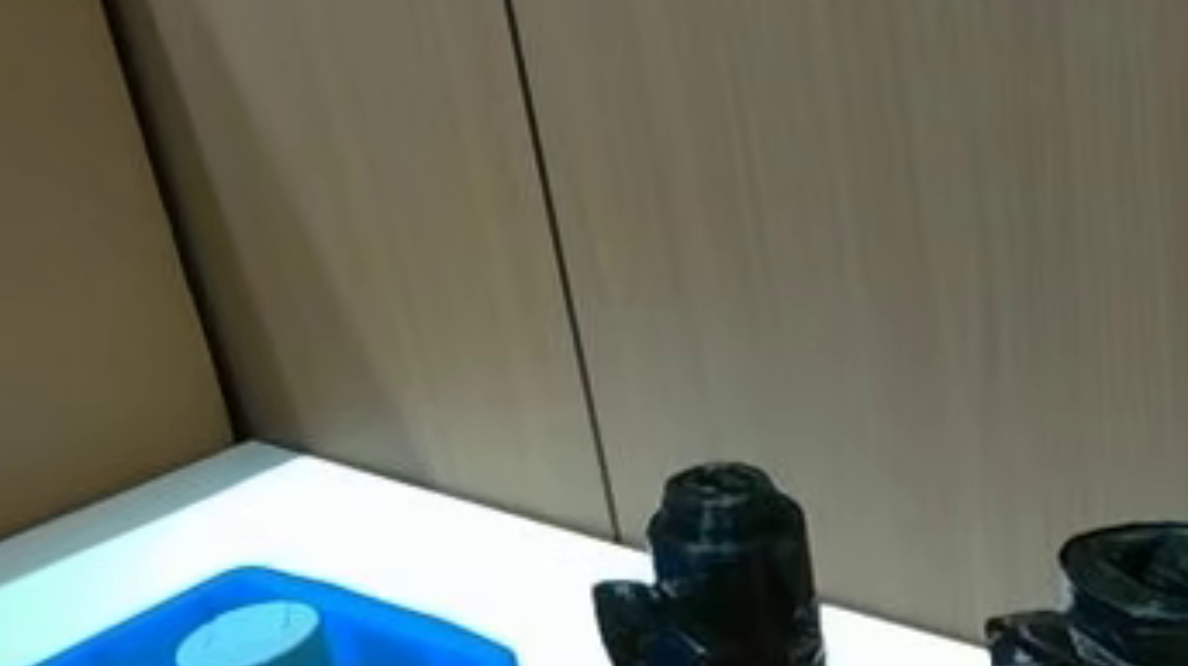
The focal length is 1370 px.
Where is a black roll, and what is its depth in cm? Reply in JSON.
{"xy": [716, 647], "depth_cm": 32.2}
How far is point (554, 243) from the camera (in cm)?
65.9
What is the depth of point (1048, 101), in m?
0.450
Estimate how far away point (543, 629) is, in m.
0.637
